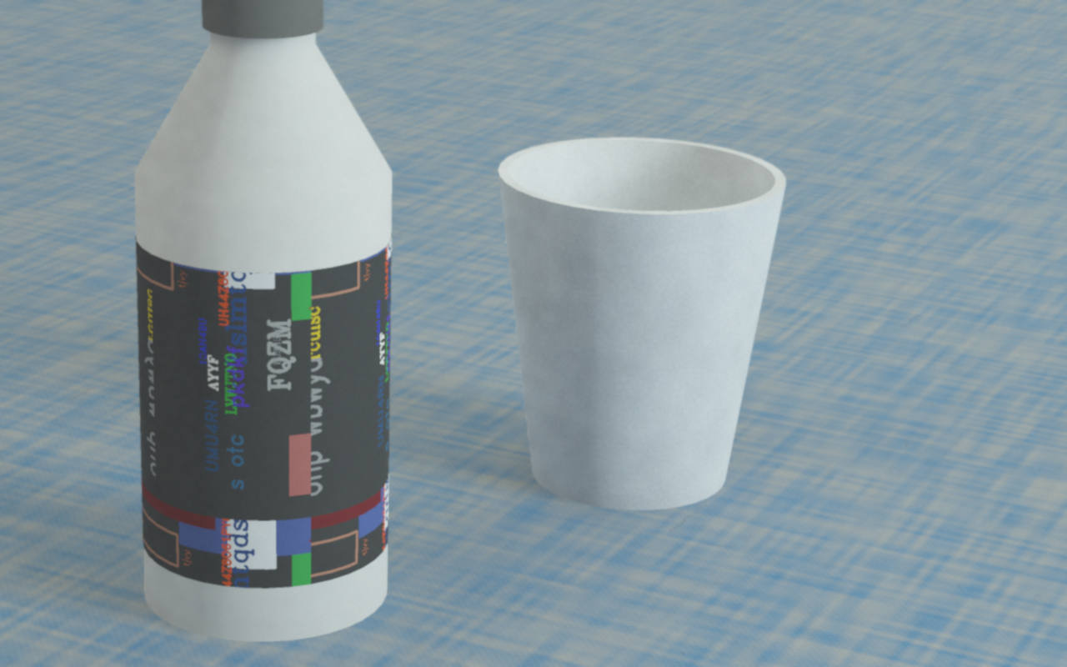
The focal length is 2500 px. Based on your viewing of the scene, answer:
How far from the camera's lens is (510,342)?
2.843ft

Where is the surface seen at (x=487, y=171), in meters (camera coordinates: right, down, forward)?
(-0.020, -0.070, 1.078)

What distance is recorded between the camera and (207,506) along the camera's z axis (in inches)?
24.81

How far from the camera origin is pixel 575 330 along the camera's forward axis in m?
0.708

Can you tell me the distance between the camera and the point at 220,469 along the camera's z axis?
626 millimetres

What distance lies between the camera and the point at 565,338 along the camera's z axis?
711 mm

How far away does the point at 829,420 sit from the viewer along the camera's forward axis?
0.803m

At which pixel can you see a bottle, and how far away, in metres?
[263,339], 0.613 metres

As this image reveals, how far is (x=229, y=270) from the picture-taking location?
1.995 feet

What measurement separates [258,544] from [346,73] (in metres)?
0.640

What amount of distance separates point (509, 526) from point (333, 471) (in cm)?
9.6

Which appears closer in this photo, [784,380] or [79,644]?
[79,644]

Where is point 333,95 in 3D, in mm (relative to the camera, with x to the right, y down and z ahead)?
(-50, -59, 619)

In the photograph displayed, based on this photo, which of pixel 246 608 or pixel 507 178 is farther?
pixel 507 178

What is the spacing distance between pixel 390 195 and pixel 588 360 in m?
0.103

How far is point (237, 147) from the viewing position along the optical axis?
60.6 centimetres

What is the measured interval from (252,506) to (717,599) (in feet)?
0.431
